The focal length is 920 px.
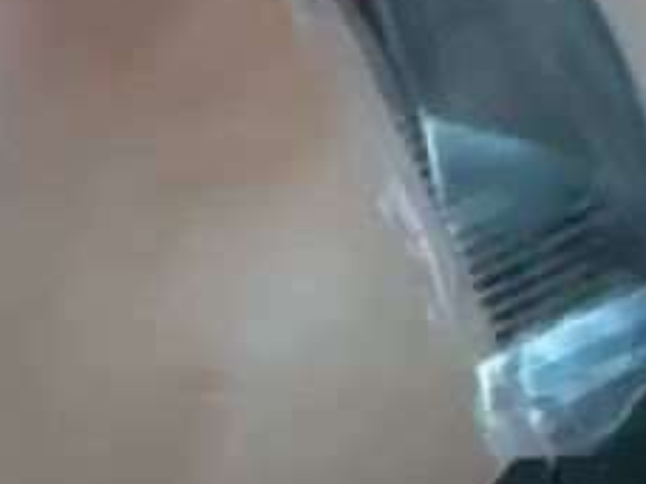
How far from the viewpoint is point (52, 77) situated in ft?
0.461

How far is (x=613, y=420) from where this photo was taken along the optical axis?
10.8cm

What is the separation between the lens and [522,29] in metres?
0.120

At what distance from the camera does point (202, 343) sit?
0.128 m

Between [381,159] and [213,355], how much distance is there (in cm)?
3.5

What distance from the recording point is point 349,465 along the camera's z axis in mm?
120

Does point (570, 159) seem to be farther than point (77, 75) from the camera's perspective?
No

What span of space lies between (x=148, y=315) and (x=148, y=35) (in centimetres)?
3.9

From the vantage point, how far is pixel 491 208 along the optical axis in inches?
4.61

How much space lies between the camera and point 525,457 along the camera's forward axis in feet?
0.331

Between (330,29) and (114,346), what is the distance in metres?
0.053

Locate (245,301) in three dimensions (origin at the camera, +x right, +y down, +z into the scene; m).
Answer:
(-0.010, 0.008, 0.128)

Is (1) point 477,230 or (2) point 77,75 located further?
(2) point 77,75

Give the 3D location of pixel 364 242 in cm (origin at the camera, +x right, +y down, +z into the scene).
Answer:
(0.6, 0.0, 12.5)

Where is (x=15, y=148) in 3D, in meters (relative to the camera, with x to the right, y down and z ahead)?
(-0.042, -0.013, 0.140)

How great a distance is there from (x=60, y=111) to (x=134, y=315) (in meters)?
0.031

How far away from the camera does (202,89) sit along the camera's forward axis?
134 millimetres

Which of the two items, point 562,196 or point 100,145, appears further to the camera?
point 100,145

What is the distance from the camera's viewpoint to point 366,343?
0.401 feet

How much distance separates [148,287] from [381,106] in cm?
4.0
